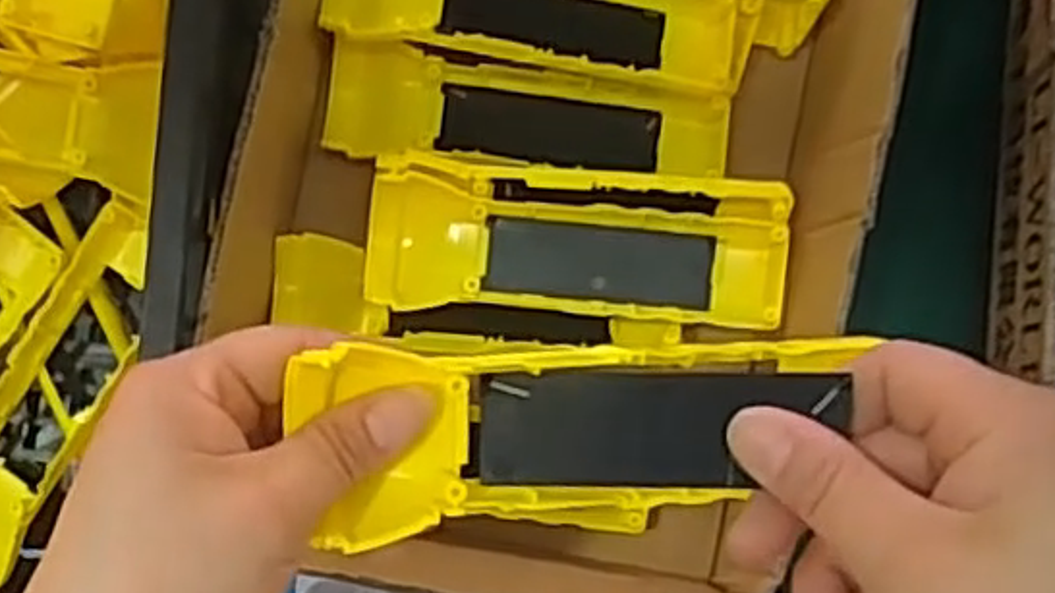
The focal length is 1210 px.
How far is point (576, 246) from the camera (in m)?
0.468
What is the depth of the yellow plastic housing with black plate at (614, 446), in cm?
31.5
